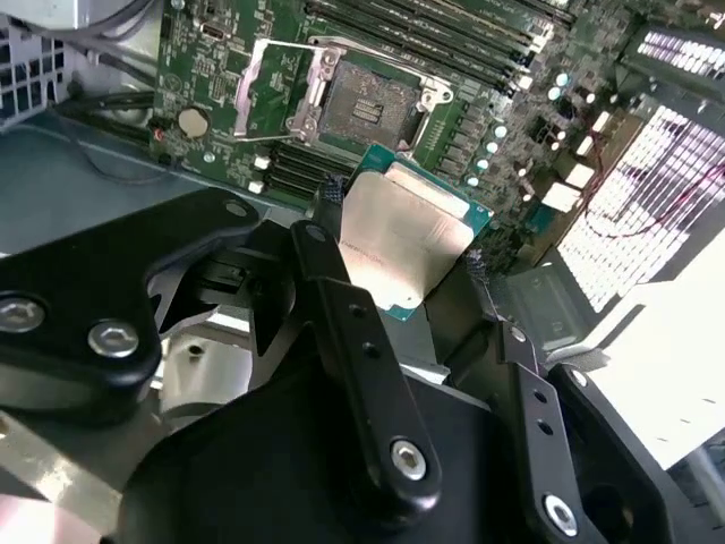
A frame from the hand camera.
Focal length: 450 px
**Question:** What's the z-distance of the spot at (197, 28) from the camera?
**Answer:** 28.6 cm

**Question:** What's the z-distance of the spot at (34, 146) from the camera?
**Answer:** 30.1 cm

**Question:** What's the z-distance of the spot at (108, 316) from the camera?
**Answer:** 6.4 cm

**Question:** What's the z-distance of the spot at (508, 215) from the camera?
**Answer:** 35.9 cm

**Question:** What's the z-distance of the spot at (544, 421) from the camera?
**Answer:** 8.5 cm

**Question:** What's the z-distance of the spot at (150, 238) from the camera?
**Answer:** 8.2 cm

